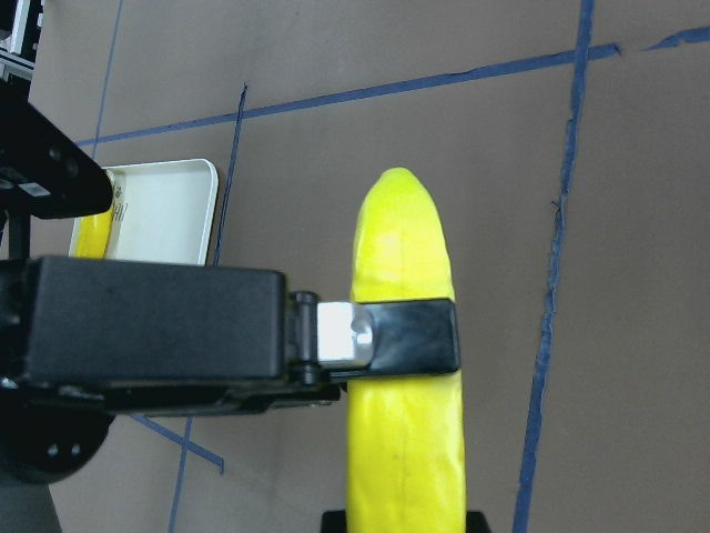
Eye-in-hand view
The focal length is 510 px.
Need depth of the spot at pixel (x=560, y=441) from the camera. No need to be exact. 345 mm
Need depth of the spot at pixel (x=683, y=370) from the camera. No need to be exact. 307 mm
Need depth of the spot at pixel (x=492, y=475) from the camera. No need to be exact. 371 mm
